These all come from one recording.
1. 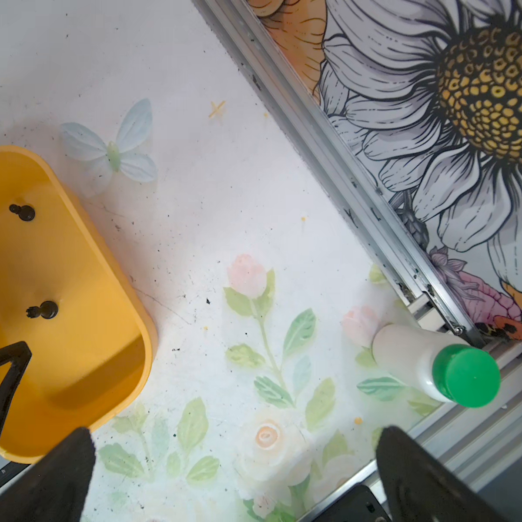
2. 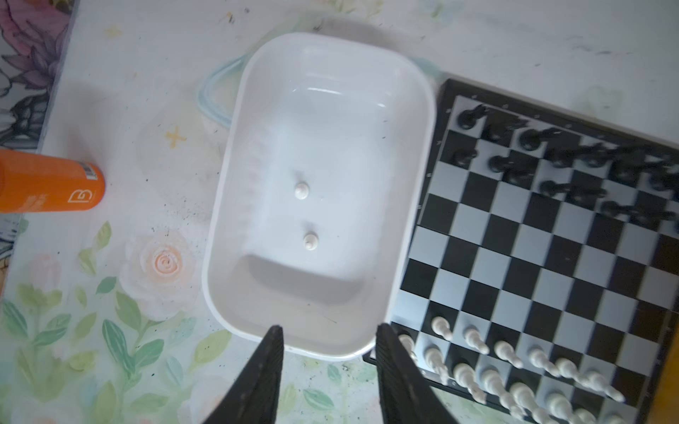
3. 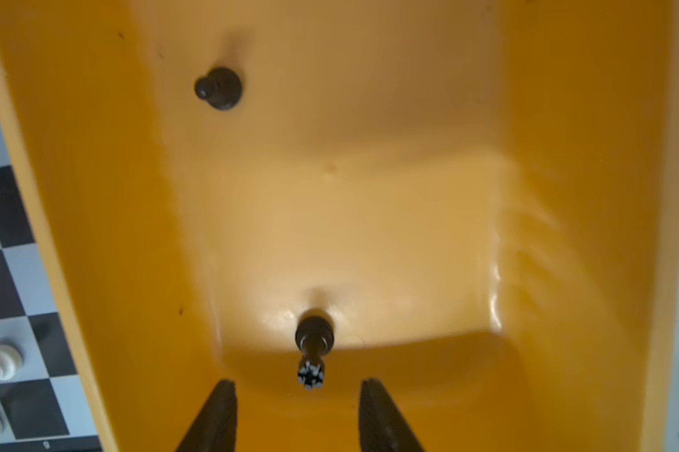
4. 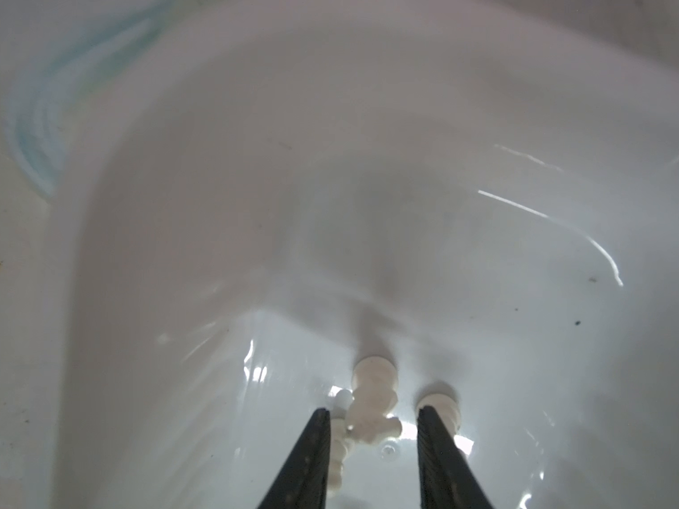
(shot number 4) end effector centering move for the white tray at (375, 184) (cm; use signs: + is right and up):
[0, 6]
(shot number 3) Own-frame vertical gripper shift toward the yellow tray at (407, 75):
up
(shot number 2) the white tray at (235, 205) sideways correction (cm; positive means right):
-9
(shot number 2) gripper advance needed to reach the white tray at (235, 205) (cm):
14
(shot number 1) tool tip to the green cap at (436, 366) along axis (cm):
10
